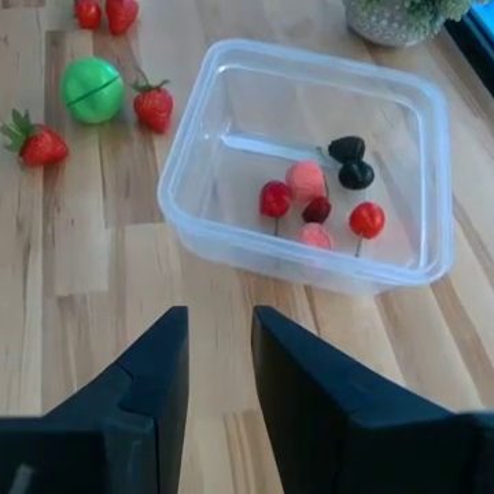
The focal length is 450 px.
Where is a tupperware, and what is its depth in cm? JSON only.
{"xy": [280, 98], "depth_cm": 35.4}
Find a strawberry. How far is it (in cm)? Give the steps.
Location: (36, 143)
Endpoints: (5, 123), (57, 161)
Size in pixels = sqrt((57 - 5)**2 + (161 - 123)**2) = 64 px
Real size ~ 4.9 cm
Depth = focal length * real size / size in pixels = 450 * 4.9 / 64 = 34.5 cm
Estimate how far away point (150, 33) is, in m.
0.426
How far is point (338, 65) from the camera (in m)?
0.320
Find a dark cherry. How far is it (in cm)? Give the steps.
Location: (357, 172)
Endpoints: (338, 175), (373, 175)
Size in pixels = 373 - 338 = 35 px
Real size ~ 2.6 cm
Depth = focal length * real size / size in pixels = 450 * 2.6 / 35 = 33.4 cm
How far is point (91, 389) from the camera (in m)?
0.066
